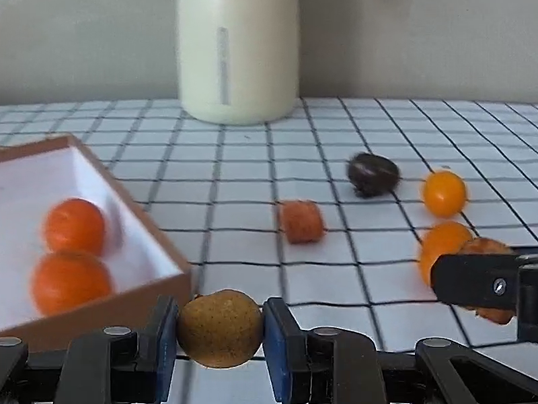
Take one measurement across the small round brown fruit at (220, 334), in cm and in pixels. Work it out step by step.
Physical size ≈ 2.2 cm
Edges: (220, 291), (220, 368)
Size in pixels = 368 - 291 = 77 px
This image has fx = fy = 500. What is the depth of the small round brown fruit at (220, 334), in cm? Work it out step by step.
Distance from the camera = focal length × physical size / size in pixels = 500 × 2.2 / 77 = 14.3 cm
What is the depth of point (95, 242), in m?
0.29
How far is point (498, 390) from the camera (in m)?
0.07
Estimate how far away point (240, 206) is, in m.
0.37
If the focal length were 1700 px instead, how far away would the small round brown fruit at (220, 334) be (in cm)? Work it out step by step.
Distance from the camera = focal length × physical size / size in pixels = 1700 × 2.2 / 77 = 48.6 cm
